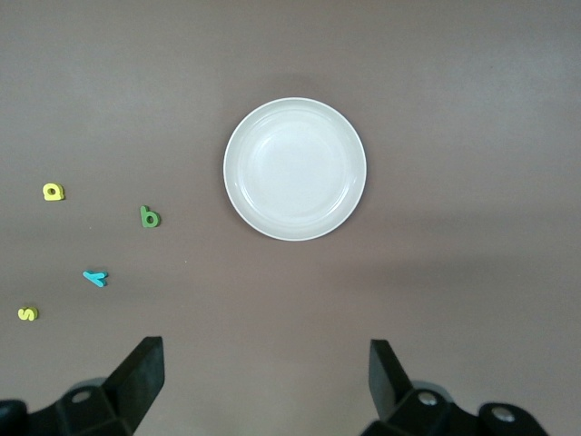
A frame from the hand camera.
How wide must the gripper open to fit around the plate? Around 197 millimetres
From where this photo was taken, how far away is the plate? Around 507 millimetres
